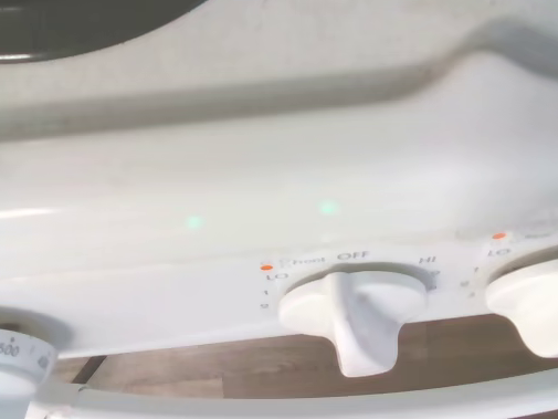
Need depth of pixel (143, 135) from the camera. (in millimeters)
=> Along the camera's viewing axis, pixel (143, 135) is 168 mm out.
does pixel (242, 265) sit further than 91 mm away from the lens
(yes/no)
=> yes
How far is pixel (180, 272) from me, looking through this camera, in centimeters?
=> Looking through the camera, pixel (180, 272) is about 20.0 cm away.
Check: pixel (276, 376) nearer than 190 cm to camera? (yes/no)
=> yes
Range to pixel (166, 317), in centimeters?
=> From where the picture was taken, pixel (166, 317) is about 23.3 cm away.
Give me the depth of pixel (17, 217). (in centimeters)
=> The distance from the camera to pixel (17, 217) is 17.0 cm.
